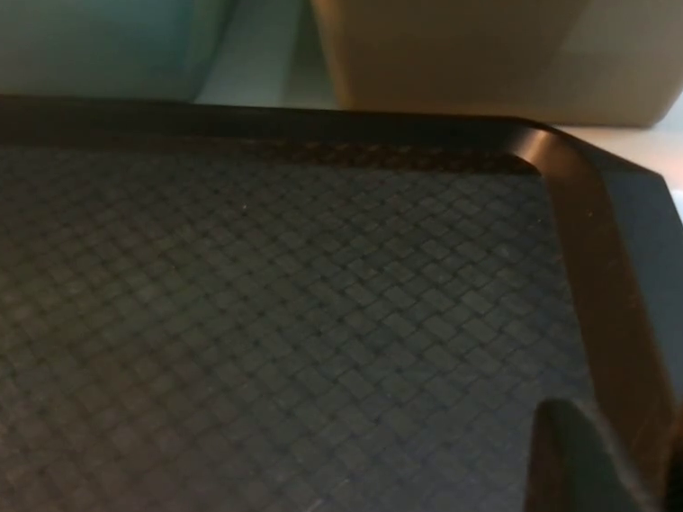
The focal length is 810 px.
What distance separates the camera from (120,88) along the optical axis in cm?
41.7

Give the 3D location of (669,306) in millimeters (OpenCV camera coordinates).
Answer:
(112, 17, 282)

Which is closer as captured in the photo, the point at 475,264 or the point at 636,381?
the point at 636,381

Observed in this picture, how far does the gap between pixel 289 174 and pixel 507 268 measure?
0.112 meters

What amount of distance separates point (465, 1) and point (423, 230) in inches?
4.01

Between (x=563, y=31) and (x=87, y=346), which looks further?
(x=563, y=31)

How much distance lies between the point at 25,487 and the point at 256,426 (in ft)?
0.242

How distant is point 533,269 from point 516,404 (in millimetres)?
72

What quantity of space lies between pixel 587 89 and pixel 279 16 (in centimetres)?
20.5

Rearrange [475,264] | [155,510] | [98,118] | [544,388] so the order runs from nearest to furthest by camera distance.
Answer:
[155,510], [544,388], [475,264], [98,118]

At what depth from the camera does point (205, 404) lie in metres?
0.282

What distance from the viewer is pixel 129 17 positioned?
378 mm

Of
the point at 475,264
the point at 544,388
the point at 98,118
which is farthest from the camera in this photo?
the point at 98,118

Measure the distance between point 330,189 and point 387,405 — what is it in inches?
4.90

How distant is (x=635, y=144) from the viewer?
41.3 cm

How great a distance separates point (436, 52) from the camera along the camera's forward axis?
0.383m

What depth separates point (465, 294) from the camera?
0.325 m

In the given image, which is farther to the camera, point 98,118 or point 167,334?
point 98,118

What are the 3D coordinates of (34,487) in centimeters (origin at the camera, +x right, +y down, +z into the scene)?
(-9.6, 7.2, 25.7)

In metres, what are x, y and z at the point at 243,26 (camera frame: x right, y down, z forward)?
(-0.060, -0.141, 0.498)

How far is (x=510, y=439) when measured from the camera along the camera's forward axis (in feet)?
0.898

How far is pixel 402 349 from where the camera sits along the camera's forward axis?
0.993ft

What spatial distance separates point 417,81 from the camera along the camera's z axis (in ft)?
1.311
